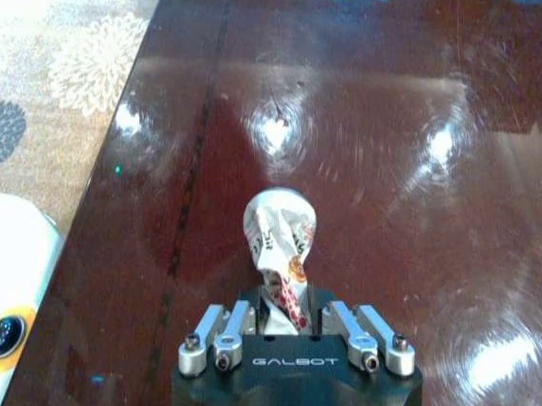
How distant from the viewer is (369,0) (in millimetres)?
410

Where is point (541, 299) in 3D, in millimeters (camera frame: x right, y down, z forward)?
(213, 57, 244)

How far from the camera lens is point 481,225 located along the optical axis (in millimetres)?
270

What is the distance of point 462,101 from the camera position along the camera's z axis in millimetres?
334

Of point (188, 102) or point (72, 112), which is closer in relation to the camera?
point (188, 102)

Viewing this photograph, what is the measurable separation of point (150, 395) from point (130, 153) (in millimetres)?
168

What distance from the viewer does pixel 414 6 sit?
40.5 centimetres

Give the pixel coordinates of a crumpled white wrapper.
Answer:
(280,235)

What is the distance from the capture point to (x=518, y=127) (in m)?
0.320

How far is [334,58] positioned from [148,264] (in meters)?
0.264

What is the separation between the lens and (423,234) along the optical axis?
0.267 metres

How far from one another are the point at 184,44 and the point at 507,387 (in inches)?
15.37

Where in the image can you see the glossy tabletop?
(362, 137)

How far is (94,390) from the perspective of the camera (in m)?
0.210

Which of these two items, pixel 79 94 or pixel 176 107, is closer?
pixel 176 107

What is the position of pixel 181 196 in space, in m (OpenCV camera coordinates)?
(-0.080, -0.005, 0.278)

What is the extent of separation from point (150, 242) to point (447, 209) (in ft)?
0.853

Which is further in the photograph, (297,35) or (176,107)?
(297,35)

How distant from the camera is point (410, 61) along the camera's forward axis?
0.360 meters
